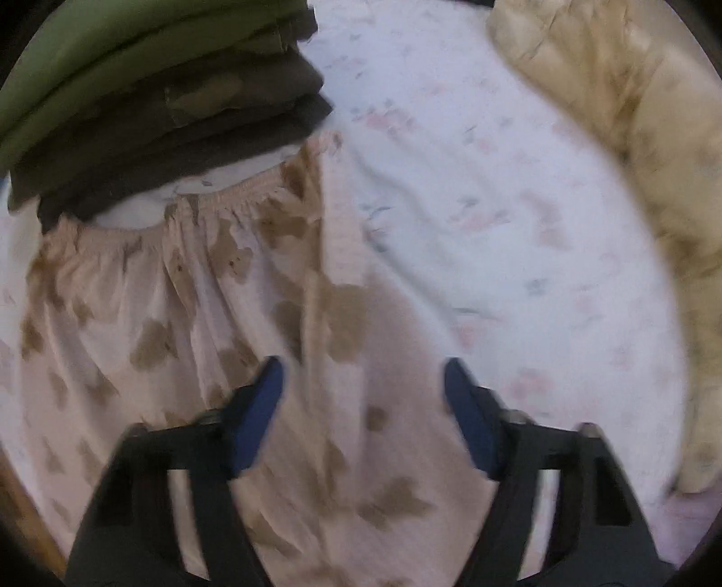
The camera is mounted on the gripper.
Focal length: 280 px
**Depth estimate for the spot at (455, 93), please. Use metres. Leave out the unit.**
0.256

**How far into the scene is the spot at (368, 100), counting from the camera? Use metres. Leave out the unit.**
0.226

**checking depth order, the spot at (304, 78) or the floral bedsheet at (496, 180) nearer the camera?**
spot at (304, 78)

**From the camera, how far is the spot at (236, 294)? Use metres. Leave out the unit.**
0.141

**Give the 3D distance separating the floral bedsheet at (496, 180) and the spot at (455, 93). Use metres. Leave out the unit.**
0.143

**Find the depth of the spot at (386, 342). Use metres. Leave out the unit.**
0.148

